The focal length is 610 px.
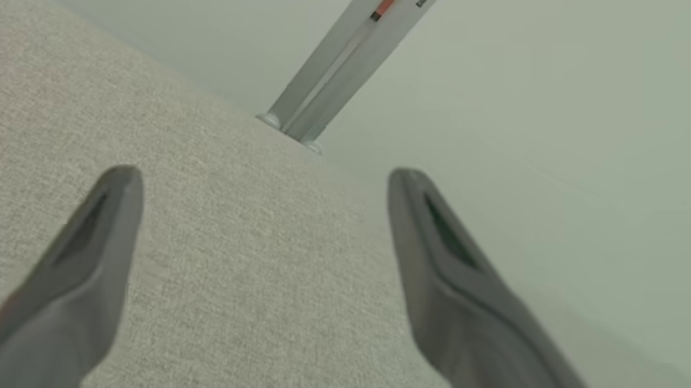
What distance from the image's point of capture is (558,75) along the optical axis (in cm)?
82.5

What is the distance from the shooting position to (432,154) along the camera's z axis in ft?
2.874

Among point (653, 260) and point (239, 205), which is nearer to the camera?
point (239, 205)

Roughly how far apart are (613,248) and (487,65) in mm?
396

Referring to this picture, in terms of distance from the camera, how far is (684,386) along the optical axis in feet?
2.315

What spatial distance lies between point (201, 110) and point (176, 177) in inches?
4.07

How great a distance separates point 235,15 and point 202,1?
0.147 feet

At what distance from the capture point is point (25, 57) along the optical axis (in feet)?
1.086

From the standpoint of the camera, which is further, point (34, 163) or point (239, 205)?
point (239, 205)

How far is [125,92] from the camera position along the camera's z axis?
1.236ft

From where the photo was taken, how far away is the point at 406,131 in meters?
0.851

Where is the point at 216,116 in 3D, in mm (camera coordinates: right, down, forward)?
(-96, -59, 443)

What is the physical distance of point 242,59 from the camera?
768 mm

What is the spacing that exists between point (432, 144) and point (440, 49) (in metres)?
0.143

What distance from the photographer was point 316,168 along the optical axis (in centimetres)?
48.9

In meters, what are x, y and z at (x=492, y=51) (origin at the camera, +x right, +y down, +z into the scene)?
(0.182, -0.182, 0.795)

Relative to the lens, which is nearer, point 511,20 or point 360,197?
point 360,197

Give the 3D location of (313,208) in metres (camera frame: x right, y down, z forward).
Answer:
(-0.023, 0.009, 0.425)

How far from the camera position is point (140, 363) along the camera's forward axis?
24.3 cm

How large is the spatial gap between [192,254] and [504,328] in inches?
9.73

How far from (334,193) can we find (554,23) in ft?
1.499

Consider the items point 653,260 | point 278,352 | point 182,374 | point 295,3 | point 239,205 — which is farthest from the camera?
point 653,260

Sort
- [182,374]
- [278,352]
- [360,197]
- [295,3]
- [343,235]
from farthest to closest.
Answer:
[295,3] > [360,197] > [343,235] > [278,352] > [182,374]
